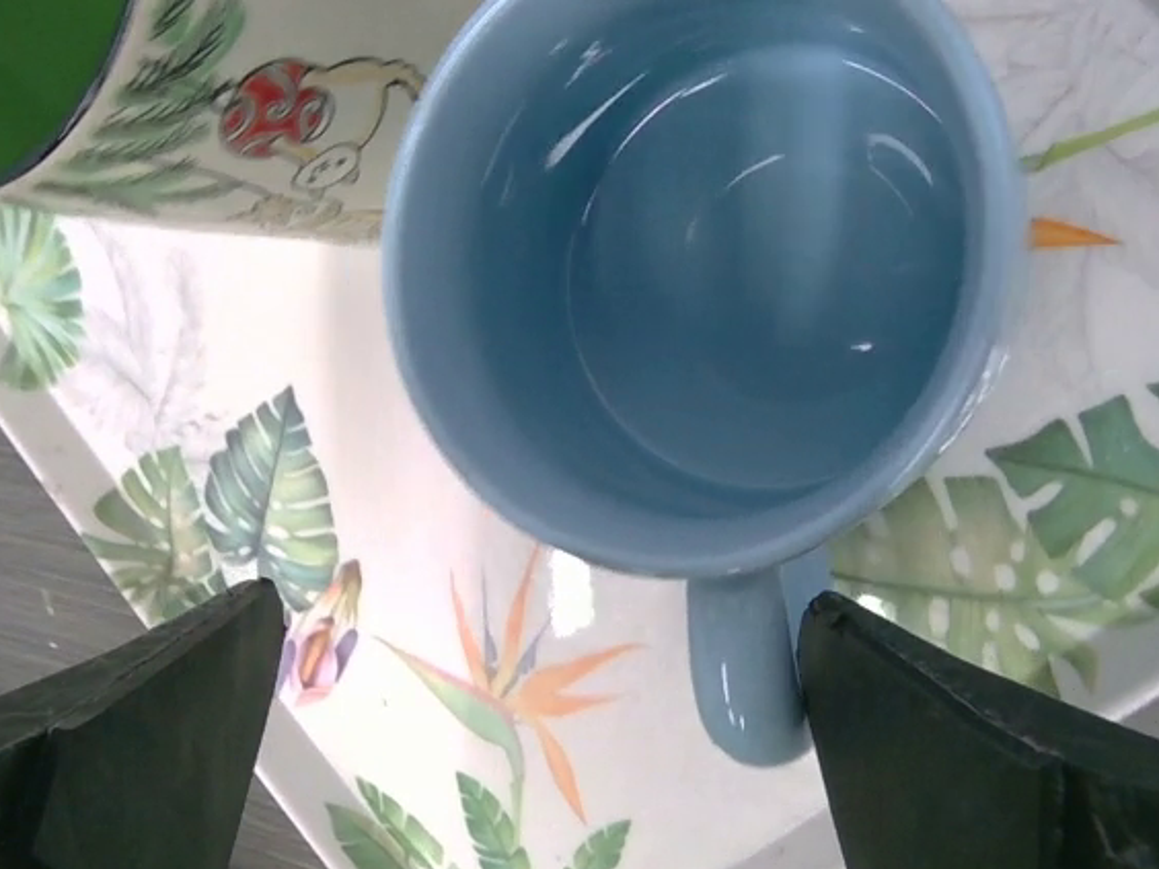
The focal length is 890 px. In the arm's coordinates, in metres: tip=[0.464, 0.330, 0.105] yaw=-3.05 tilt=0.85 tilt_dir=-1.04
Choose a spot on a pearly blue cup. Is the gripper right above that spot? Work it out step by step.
Pearly blue cup: pixel (705, 235)
Where the gripper would land: (680, 541)
Gap right in the picture ~ 0.010 m
Gap up in the picture ~ 0.070 m
Picture right, in the arm's axes = (cos(yaw), sin(yaw)) = (cos(-3.05), sin(-3.05)) = (-0.996, -0.091)
Picture up, in the arm's axes = (-sin(yaw), cos(yaw)) = (0.091, -0.996)
Move = gap right * picture right + gap up * picture up = 0.010 * (-0.996, -0.091) + 0.070 * (0.091, -0.996) = (-0.004, -0.071) m
New position = tip + move = (0.464, 0.330) + (-0.004, -0.071) = (0.460, 0.259) m
Length of the move = sqrt((-0.004)**2 + (-0.071)**2) = 0.071 m
Lined up (within 0.02 m)? 0.071 >= 0.02, so no
